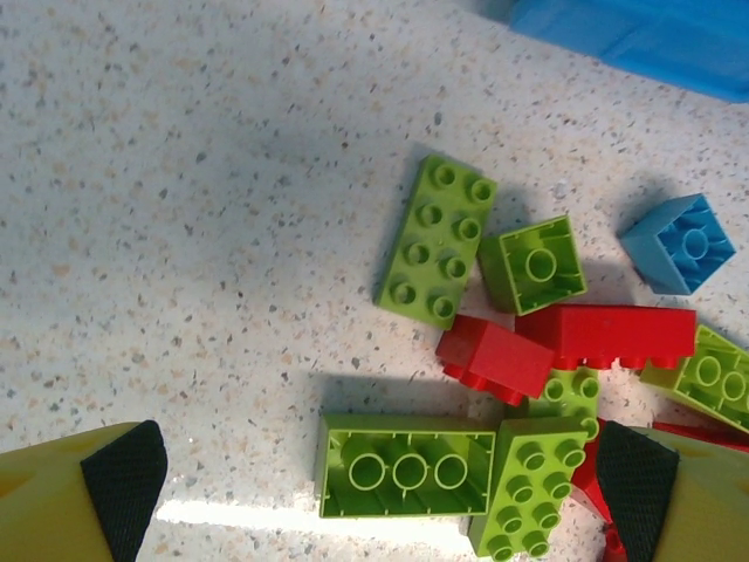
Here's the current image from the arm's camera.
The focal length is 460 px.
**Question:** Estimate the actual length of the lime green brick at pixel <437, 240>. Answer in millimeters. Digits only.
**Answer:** 64

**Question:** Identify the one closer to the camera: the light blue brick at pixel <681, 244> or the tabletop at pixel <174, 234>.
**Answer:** tabletop

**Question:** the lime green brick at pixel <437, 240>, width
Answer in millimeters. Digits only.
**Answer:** 32

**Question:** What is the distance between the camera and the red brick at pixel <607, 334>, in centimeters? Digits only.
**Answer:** 17.1

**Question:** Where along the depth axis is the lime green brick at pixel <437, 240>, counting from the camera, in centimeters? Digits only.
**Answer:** 17.8

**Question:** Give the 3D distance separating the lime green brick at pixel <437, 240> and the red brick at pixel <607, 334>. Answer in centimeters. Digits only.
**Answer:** 7.4

